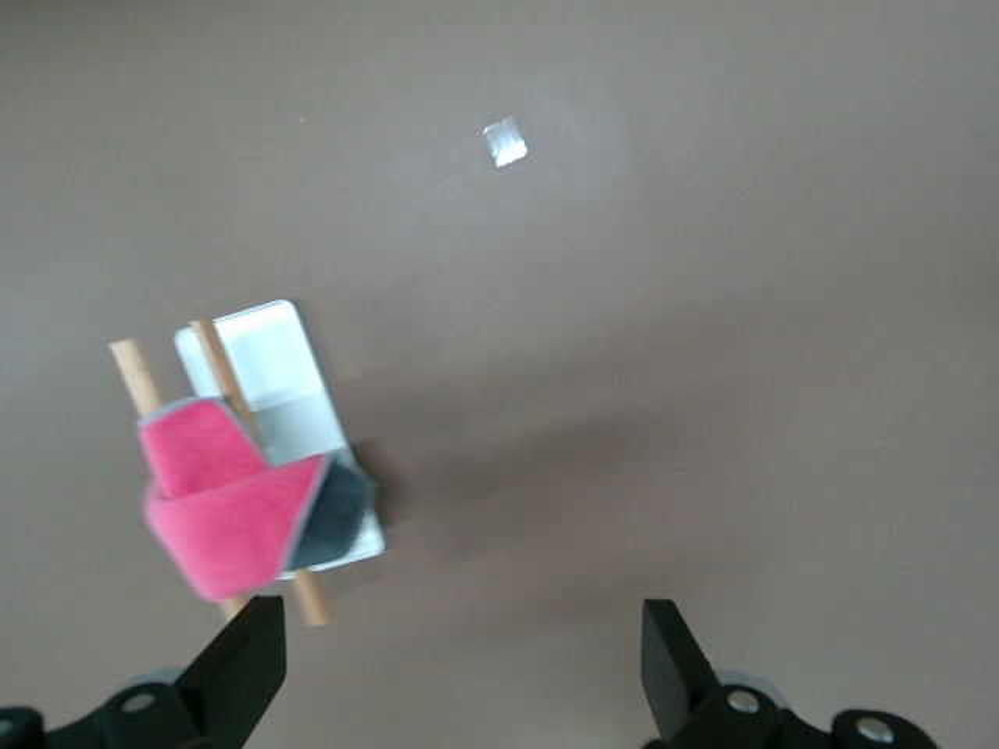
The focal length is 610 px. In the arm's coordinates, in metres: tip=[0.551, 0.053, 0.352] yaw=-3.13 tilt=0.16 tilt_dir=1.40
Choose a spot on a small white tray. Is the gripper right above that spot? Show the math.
Small white tray: pixel (264, 350)
Going straight down, the gripper lands at: (504, 351)
Offset right in the image ~ -0.205 m
Offset up in the image ~ 0.005 m
Image right, in the arm's axes = (cos(yaw), sin(yaw)) = (cos(-3.13), sin(-3.13)) = (-1.000, -0.012)
Image up, in the arm's axes = (-sin(yaw), cos(yaw)) = (0.012, -1.000)
Move = offset right * image right + offset up * image up = -0.205 * (-1.000, -0.012) + 0.005 * (0.012, -1.000) = (0.205, -0.003) m
Goal = tip + move = (0.551, 0.053) + (0.205, -0.003) = (0.756, 0.050) m
Length of the move = sqrt(0.205**2 + (-0.003)**2) = 0.205 m
Lined up (within 0.02 m)? 0.205 >= 0.02, so no
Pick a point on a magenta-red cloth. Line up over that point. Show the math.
Magenta-red cloth: pixel (209, 509)
Going straight down, the gripper lands at: (504, 351)
Offset right in the image ~ -0.194 m
Offset up in the image ~ -0.077 m
Image right, in the arm's axes = (cos(yaw), sin(yaw)) = (cos(-3.13), sin(-3.13)) = (-1.000, -0.012)
Image up, in the arm's axes = (-sin(yaw), cos(yaw)) = (0.012, -1.000)
Move = offset right * image right + offset up * image up = -0.194 * (-1.000, -0.012) + (-0.077) * (0.012, -1.000) = (0.193, 0.079) m
Goal = tip + move = (0.551, 0.053) + (0.193, 0.079) = (0.744, 0.132) m
Length of the move = sqrt(0.193**2 + 0.079**2) = 0.209 m
Lined up before the move (within 0.02 m)? 0.209 >= 0.02, so no
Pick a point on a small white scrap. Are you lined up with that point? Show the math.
Small white scrap: pixel (503, 144)
Going straight down, the gripper lands at: (504, 351)
Offset right in the image ~ 0.003 m
Offset up in the image ~ 0.169 m
Image right, in the arm's axes = (cos(yaw), sin(yaw)) = (cos(-3.13), sin(-3.13)) = (-1.000, -0.012)
Image up, in the arm's axes = (-sin(yaw), cos(yaw)) = (0.012, -1.000)
Move = offset right * image right + offset up * image up = 0.003 * (-1.000, -0.012) + 0.169 * (0.012, -1.000) = (-0.001, -0.169) m
Goal = tip + move = (0.551, 0.053) + (-0.001, -0.169) = (0.550, -0.116) m
Length of the move = sqrt((-0.001)**2 + (-0.169)**2) = 0.169 m
Lined up (within 0.02 m)? 0.169 >= 0.02, so no
